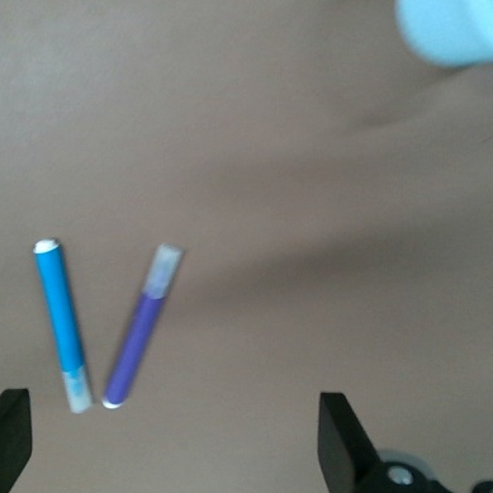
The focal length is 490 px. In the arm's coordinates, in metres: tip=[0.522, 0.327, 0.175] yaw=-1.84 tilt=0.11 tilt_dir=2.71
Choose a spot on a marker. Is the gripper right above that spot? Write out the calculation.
Marker: at (167, 255)
Going straight down, the gripper lands at: (198, 250)
Gap right in the picture: about -0.021 m
Gap up in the picture: about -0.002 m
Picture right, in the arm's axes = (cos(yaw), sin(yaw)) = (cos(-1.84), sin(-1.84)) = (-0.266, -0.964)
Picture up, in the arm's axes = (-sin(yaw), cos(yaw)) = (0.964, -0.266)
Move = gap right * picture right + gap up * picture up = -0.021 * (-0.266, -0.964) + (-0.002) * (0.964, -0.266) = (0.004, 0.021) m
New position = tip + move = (0.522, 0.327) + (0.004, 0.021) = (0.526, 0.348) m
Length of the move = sqrt(0.004^2 + 0.021^2) = 0.021 m
Lined up (within 0.02 m)? 0.021 >= 0.02, so no
